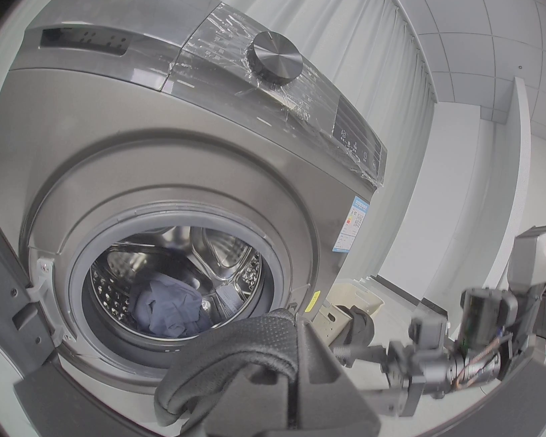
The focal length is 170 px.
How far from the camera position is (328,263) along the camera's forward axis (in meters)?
0.315

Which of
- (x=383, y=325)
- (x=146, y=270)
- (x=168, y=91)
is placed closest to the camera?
(x=168, y=91)

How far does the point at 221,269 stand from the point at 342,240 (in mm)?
419

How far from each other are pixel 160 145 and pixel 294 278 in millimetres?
269

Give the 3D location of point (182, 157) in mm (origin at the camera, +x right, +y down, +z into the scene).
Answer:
(-86, -58, 151)

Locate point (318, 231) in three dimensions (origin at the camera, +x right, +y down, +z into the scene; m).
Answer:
(0.073, 0.020, 0.270)

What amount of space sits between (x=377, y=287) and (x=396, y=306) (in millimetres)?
414

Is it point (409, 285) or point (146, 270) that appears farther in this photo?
point (409, 285)

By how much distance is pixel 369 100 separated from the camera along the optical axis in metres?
0.935

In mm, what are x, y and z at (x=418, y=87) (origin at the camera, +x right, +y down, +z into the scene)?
(1579, -1502, 1253)

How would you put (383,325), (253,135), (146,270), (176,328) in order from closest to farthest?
(253,135) → (176,328) → (146,270) → (383,325)

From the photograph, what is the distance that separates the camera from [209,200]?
0.181m

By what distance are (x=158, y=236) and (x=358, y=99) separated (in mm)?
1249

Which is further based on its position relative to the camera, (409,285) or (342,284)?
(409,285)

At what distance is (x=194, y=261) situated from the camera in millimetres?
485

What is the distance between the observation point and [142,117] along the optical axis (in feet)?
0.378

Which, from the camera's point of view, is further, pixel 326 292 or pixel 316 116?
pixel 326 292

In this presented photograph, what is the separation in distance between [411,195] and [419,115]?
102.9 centimetres

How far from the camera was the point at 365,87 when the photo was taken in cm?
88.2

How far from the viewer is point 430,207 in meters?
1.664

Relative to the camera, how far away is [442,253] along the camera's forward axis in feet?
4.870

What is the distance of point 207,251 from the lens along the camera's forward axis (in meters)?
0.503
